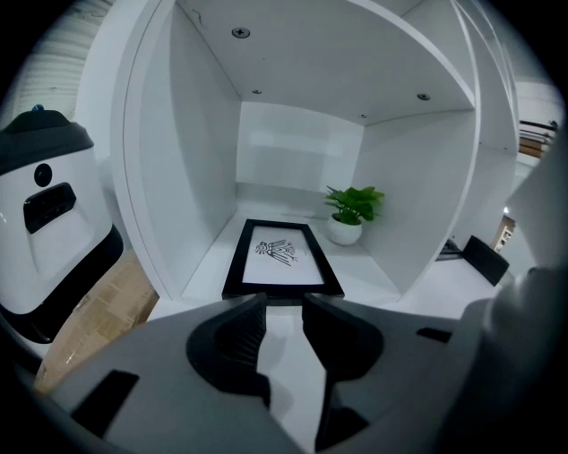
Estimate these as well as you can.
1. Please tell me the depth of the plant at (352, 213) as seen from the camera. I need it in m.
The plant at (352, 213) lies at roughly 0.198 m from the camera.
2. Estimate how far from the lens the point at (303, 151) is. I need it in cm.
Relative to the camera, the point at (303, 151) sits at a depth of 25.3 cm.
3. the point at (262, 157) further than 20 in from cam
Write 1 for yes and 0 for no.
0
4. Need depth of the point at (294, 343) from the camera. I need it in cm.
Looking through the camera, the point at (294, 343) is about 9.2 cm away.
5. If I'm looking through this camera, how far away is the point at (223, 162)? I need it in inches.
The range from the camera to the point at (223, 162) is 7.3 in.
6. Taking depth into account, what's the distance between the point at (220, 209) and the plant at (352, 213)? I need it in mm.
The real-world distance between the point at (220, 209) and the plant at (352, 213) is approximately 207 mm.
